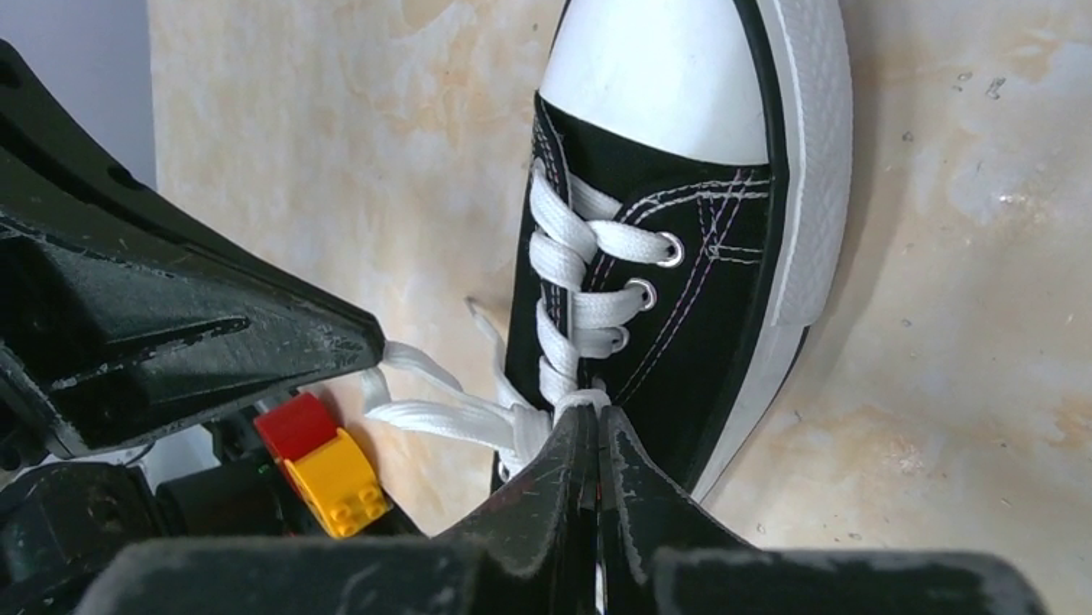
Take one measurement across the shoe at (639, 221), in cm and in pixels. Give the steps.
Physical size ≈ 8.2 cm
Edges: (533, 165), (818, 316)
Apparent size = √((818 − 533)² + (316 − 165)²) = 323 px
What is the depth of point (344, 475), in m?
0.33
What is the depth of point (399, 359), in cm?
19.1
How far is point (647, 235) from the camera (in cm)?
14.9
